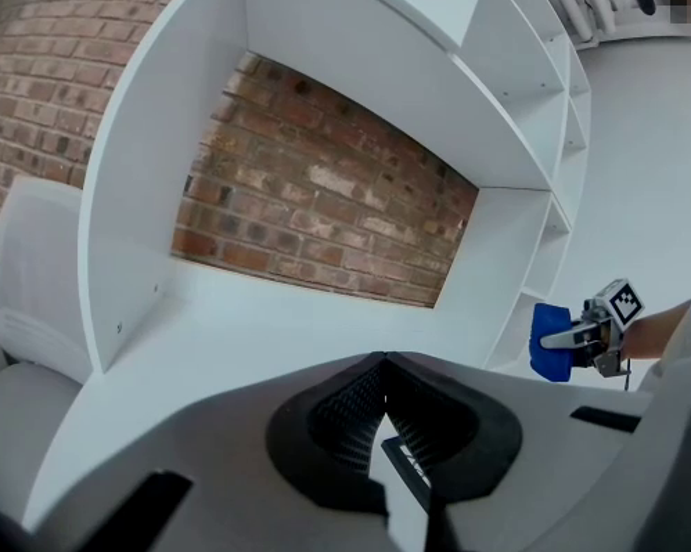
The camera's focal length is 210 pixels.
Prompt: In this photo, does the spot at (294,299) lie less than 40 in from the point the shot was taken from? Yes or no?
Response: Yes

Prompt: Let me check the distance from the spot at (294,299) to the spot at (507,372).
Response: 24.7 in

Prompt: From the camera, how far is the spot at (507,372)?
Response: 19.0 in

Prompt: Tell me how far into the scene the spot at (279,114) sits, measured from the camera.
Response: 14.8 in

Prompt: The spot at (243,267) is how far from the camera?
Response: 19.0 in

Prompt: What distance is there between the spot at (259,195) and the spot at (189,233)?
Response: 7.0 in

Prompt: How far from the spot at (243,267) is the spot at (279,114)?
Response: 14.0 in

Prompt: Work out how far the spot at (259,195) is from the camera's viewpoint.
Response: 17.1 in

